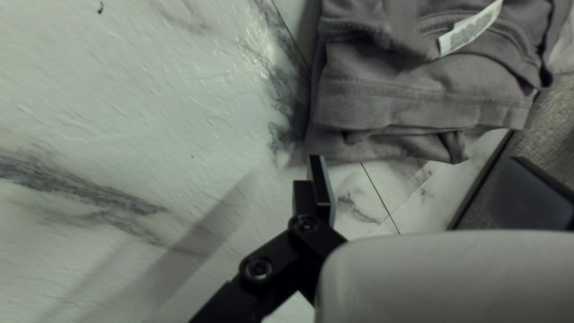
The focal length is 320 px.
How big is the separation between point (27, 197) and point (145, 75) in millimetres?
81

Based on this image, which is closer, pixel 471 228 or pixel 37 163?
pixel 37 163

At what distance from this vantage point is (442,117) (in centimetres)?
22.4

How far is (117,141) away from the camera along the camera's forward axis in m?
0.159

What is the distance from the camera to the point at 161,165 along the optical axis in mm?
175

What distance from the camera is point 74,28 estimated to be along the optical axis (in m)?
0.132

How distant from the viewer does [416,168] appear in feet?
0.931

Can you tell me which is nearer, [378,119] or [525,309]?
[525,309]

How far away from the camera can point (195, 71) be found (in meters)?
0.162

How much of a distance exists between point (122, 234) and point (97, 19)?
11.3 cm

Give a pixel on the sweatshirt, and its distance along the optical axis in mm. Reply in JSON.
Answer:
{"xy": [418, 108], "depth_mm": 209}

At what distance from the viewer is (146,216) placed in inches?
7.25

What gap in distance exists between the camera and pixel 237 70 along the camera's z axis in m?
0.171

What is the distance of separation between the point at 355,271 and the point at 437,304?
1.7 centimetres

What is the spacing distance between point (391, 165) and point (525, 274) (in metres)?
0.203

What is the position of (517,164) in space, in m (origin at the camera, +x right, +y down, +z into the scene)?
(0.104, 0.001, 0.136)

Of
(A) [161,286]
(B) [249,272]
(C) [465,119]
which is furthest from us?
(C) [465,119]

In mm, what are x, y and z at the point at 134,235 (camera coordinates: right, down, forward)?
(-85, 42, 185)
